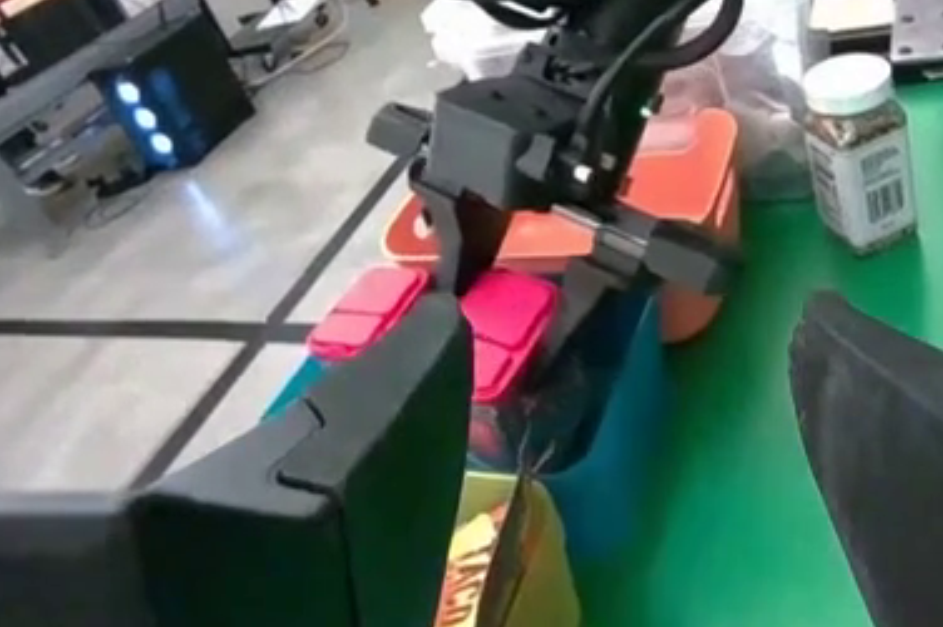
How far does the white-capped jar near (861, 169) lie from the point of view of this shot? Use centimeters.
43.8 cm
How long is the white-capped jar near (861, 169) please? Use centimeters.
11.2 cm
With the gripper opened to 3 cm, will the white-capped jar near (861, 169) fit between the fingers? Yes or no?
no
